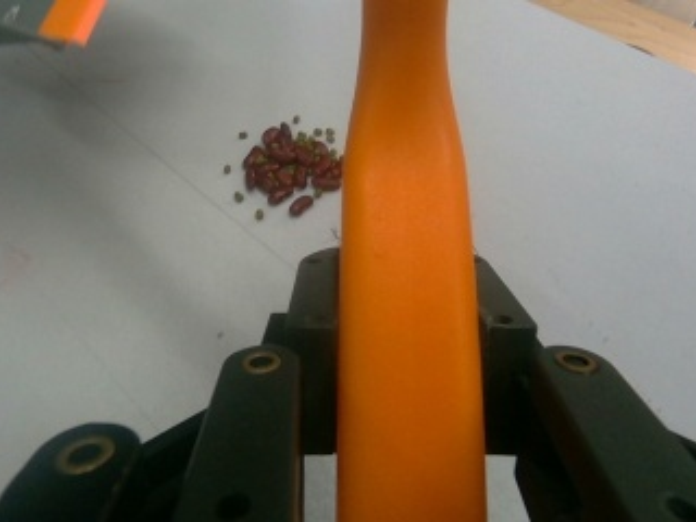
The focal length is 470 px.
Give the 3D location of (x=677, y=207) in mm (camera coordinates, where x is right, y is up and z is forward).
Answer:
(182, 30, 260)

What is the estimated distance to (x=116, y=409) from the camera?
0.197 m

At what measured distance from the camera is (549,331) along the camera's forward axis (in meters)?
0.220

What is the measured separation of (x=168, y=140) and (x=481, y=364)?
256mm

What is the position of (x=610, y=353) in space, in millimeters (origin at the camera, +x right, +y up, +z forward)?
(120, -42, 215)

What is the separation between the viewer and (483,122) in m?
0.294

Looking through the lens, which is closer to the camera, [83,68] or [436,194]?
[436,194]

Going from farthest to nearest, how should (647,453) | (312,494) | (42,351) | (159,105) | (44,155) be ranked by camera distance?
(159,105)
(44,155)
(42,351)
(312,494)
(647,453)

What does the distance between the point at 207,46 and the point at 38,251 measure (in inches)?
7.15

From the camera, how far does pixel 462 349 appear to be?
0.243 feet

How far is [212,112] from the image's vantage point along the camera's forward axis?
0.294 m

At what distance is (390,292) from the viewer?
3.07 inches

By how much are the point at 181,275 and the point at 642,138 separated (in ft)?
0.922

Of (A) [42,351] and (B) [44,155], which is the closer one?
(A) [42,351]

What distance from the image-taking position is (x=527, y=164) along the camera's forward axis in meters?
0.276

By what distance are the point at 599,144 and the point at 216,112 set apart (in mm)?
235

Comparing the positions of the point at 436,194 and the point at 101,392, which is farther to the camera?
the point at 101,392

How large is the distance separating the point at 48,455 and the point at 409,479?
4.7 cm

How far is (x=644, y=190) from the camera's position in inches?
10.47

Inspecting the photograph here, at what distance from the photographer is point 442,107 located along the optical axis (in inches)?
3.55

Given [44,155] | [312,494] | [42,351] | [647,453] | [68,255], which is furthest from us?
[44,155]

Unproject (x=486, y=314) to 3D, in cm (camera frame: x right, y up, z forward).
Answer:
(2.4, -0.9, 8.1)

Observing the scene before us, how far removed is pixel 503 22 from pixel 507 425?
13.97 inches
